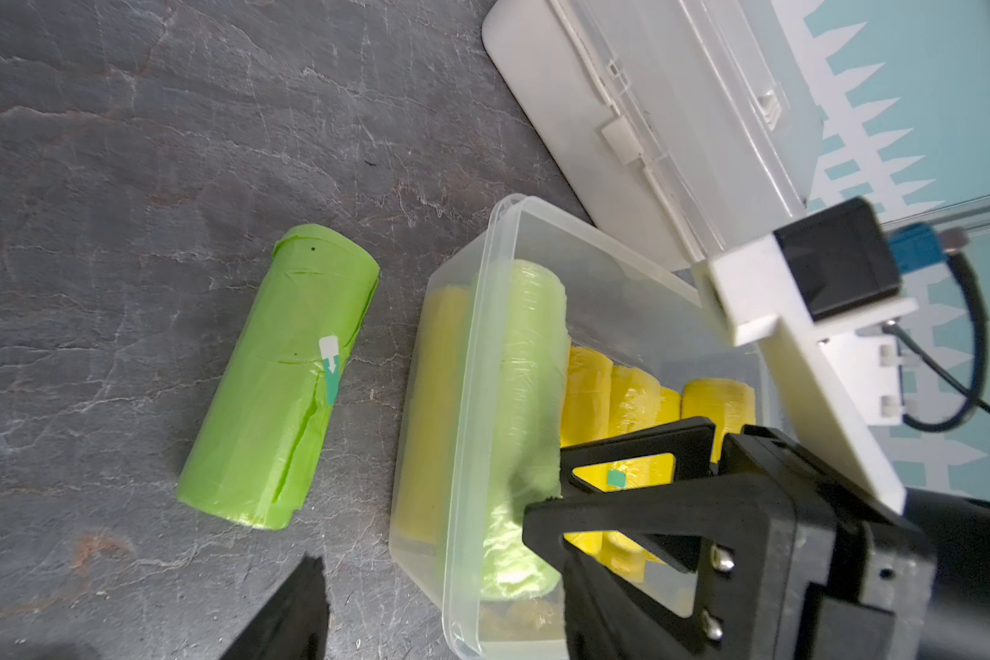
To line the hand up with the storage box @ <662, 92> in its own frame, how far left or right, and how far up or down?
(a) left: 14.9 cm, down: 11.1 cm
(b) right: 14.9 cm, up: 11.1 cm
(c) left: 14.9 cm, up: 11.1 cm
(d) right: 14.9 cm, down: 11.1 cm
b
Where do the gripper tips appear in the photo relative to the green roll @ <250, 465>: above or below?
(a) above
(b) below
b
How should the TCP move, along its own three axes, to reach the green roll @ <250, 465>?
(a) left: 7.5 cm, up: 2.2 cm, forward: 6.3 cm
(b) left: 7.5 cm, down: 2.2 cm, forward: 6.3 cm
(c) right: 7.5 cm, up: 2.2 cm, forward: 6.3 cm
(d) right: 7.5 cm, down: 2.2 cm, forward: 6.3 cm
b
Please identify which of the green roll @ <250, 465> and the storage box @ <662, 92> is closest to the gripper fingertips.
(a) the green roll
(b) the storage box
a
